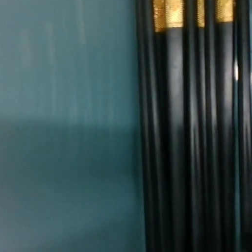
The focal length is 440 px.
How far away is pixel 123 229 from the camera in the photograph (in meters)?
0.16

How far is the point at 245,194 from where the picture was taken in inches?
6.00

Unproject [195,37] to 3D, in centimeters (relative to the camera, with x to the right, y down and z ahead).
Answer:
(2.5, -3.2, 16.1)

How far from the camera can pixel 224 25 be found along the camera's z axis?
6.24 inches

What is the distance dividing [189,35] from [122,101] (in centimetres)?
3.4

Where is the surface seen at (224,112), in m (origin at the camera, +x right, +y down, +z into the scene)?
(0.035, -0.005, 0.155)

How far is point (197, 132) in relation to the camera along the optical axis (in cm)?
15.8

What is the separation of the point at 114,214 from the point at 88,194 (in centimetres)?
1.6

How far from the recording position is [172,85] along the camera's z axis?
16.3cm

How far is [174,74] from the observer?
0.535ft

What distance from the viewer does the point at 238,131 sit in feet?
0.51

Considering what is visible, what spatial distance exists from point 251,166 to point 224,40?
0.04 metres

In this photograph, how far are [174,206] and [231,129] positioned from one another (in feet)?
0.11

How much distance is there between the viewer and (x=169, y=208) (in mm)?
163

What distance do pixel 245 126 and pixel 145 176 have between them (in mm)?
41

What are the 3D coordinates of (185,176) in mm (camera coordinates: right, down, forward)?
(22, 18, 160)

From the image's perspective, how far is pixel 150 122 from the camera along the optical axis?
16.5 centimetres
